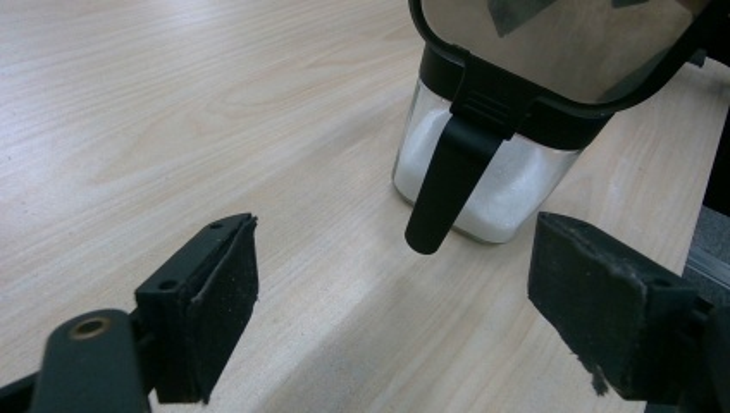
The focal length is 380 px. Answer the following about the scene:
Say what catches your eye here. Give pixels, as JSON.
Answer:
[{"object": "jar", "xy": [481, 184]}]

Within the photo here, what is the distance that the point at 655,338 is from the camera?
0.065 meters

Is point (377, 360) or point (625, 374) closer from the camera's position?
point (625, 374)

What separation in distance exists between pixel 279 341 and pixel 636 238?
19.7 centimetres

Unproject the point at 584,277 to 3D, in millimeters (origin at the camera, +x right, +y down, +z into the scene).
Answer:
(46, 15, 78)

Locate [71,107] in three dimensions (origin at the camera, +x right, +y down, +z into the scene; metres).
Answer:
(-0.165, -0.056, 0.208)

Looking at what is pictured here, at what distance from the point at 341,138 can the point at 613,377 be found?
0.595 ft

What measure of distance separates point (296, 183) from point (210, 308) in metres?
0.129

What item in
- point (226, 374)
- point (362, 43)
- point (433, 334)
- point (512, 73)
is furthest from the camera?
point (362, 43)

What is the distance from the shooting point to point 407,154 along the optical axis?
6.95 inches

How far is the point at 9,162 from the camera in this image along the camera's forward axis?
17.6 cm

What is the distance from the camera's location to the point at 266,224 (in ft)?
0.579

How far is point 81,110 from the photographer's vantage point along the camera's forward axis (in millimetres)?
207

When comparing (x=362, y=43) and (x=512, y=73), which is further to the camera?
(x=362, y=43)

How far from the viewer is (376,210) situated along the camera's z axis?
19.1 cm

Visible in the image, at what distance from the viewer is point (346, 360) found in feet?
0.464

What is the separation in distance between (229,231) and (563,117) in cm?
11.0

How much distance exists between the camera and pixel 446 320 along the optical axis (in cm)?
15.8
